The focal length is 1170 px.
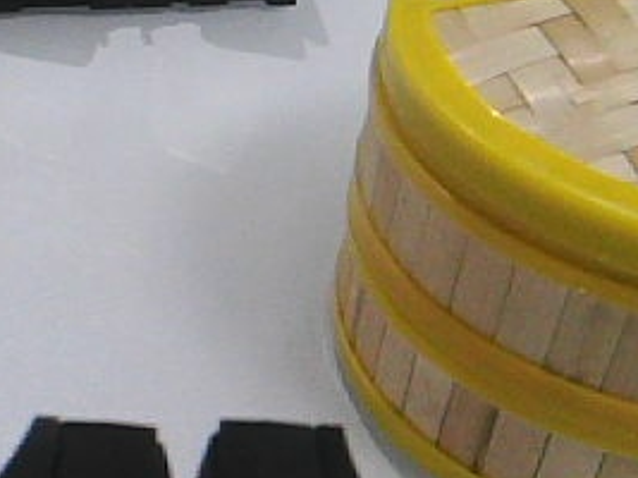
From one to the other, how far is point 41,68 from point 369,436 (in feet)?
0.951

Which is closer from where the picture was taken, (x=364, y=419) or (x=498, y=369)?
(x=498, y=369)

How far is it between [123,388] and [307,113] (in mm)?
211

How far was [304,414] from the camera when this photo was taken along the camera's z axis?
1.518ft

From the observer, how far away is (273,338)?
491mm

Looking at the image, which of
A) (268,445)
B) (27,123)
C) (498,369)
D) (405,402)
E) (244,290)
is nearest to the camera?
(268,445)

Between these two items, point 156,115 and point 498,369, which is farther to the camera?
point 156,115

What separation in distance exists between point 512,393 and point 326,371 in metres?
0.105

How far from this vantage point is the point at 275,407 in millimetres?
464

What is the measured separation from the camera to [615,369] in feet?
1.222

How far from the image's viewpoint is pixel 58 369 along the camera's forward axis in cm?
46.5

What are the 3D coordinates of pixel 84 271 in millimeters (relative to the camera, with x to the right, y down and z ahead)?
(-103, 14, 509)

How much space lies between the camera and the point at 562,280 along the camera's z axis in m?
0.360

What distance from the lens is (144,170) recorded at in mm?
566

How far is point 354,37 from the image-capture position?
0.677 metres

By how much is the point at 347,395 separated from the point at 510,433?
8.4 cm

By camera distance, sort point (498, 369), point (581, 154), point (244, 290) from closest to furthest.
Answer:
point (581, 154)
point (498, 369)
point (244, 290)

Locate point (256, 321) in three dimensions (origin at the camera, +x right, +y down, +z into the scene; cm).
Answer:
(-2.6, 3.5, 49.9)

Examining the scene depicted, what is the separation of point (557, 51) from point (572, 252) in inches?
2.80

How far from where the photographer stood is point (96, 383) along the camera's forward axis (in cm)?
46.2

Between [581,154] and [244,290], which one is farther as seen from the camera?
[244,290]

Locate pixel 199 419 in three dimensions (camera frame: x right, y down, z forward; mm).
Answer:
(-46, 70, 454)

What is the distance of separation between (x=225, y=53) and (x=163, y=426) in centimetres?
26.7
